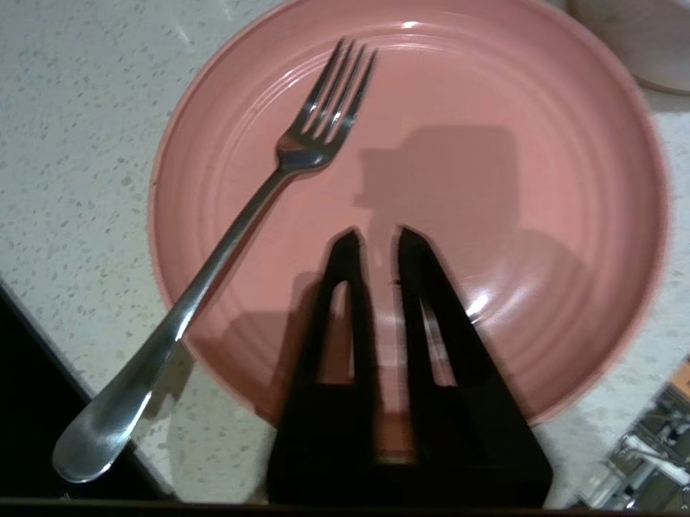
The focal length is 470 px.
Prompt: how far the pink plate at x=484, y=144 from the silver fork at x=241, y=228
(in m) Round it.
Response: about 0.11 metres

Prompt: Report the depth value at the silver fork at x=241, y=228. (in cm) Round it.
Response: about 19 centimetres

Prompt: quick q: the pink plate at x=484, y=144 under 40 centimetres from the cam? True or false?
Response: true

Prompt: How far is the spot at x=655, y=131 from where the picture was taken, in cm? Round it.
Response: about 17 centimetres

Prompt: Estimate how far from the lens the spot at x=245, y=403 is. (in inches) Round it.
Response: about 7 inches

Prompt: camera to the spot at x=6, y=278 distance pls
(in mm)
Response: about 212 millimetres

